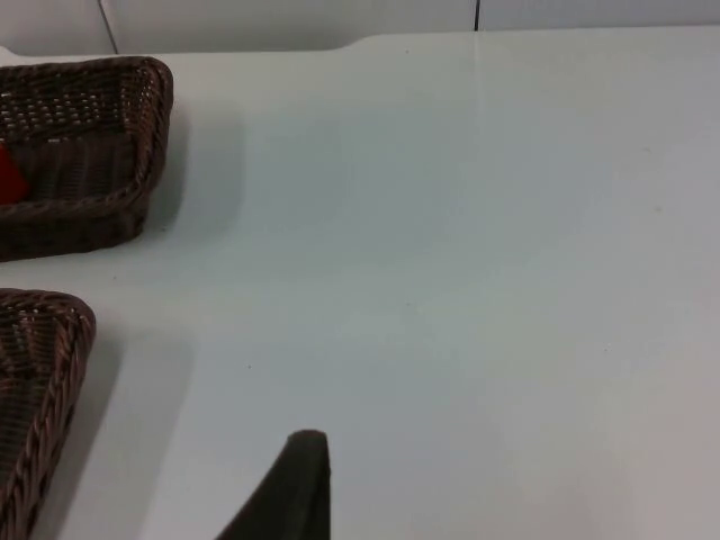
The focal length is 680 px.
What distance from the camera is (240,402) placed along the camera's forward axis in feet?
1.486

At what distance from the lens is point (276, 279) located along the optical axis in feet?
1.708

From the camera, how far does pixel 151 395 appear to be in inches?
18.10

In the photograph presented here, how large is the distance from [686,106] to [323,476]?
646 millimetres

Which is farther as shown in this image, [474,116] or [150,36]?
[150,36]

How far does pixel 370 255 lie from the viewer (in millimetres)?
532

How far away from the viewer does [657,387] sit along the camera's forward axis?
444 mm

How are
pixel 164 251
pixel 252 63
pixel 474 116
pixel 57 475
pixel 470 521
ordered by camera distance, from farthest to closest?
pixel 252 63, pixel 474 116, pixel 164 251, pixel 57 475, pixel 470 521

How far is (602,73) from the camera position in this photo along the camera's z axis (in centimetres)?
67.1

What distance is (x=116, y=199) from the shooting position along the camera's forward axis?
48.5 cm

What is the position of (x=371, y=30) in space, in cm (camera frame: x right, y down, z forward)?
(1.4, -28.2, 75.1)

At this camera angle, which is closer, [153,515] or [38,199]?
[153,515]

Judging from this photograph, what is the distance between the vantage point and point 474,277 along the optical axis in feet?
1.680

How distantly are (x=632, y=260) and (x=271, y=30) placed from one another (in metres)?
0.463

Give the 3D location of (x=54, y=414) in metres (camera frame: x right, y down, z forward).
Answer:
(-0.169, 0.070, 0.384)

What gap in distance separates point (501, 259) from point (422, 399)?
0.456ft

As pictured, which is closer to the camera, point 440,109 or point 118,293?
point 118,293

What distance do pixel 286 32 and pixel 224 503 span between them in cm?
53.5

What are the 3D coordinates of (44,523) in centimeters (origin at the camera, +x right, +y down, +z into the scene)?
(-18.5, 13.8, 40.7)

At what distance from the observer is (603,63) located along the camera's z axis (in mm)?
683

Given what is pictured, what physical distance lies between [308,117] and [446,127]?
0.130m

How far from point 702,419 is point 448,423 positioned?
0.512 feet

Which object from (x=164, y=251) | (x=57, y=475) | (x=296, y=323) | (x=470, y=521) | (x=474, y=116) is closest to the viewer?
(x=470, y=521)
